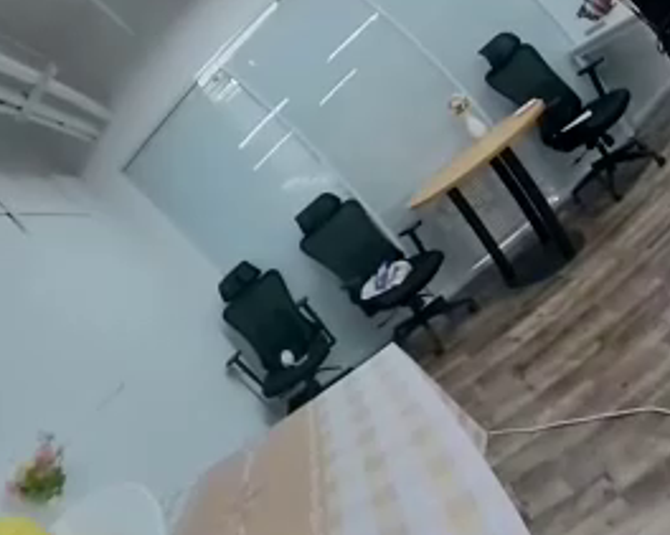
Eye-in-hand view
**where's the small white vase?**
on the wooden-topped table

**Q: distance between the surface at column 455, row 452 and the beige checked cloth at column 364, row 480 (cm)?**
12.3 centimetres

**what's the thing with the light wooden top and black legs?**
It's a small table with a rounded top.

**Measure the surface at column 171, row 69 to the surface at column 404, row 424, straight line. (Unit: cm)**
323.3 centimetres

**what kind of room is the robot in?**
an office or meeting room

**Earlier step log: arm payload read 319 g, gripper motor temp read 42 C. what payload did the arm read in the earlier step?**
319 g

